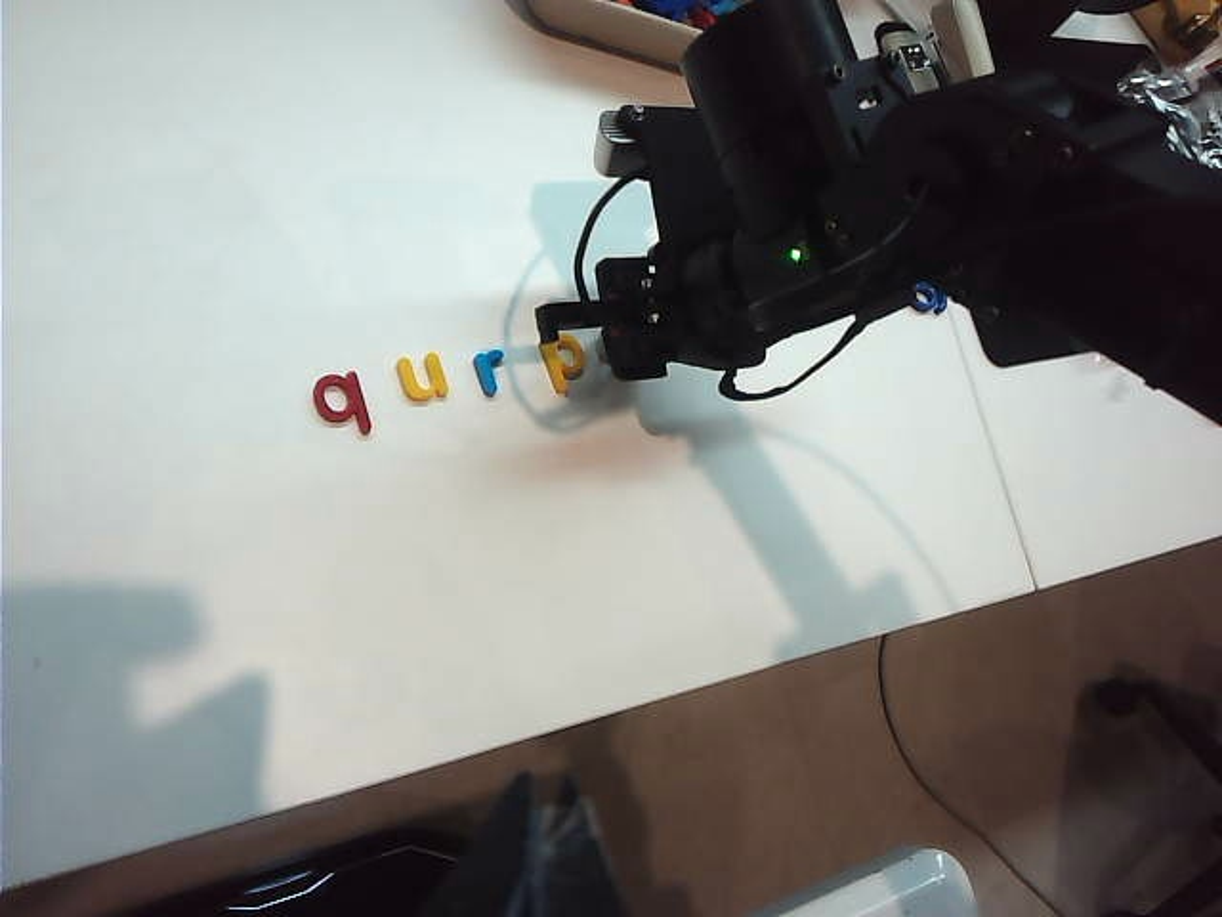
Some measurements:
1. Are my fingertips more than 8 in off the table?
Yep.
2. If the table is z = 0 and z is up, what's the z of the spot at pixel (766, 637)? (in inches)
0.0
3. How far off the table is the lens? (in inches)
17.0
